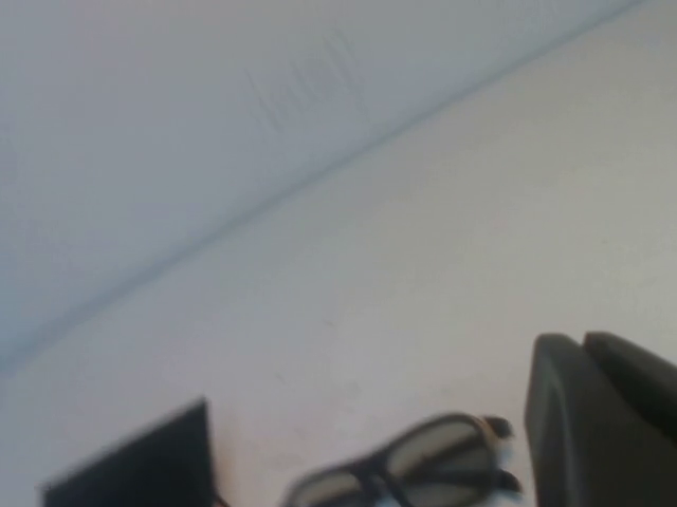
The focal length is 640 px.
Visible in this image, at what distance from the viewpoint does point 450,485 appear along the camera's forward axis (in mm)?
361

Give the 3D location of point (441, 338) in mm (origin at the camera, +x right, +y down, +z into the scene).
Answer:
(77, 53, 472)

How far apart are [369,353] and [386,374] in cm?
3.7

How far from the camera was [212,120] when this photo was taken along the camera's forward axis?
28.38 inches

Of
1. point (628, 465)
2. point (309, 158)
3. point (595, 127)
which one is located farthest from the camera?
point (309, 158)

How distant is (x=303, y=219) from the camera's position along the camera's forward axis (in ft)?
2.618

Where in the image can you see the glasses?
[423,465]

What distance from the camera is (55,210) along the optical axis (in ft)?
2.442

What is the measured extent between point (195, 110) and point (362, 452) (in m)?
0.445

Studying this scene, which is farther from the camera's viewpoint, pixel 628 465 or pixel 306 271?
pixel 306 271

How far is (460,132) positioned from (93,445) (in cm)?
52.5

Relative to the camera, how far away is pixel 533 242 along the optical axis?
19.83 inches

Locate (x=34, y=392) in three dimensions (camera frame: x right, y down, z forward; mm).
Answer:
(-392, 163, 841)

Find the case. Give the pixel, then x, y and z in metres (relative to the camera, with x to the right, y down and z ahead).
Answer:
[139, 459], at (-0.137, 0.134, 0.450)

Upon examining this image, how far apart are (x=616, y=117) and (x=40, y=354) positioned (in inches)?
31.99

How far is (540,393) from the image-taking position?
0.364 feet

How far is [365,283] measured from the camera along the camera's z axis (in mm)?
599

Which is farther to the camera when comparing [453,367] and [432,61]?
[432,61]

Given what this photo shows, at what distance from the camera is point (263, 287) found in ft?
2.335
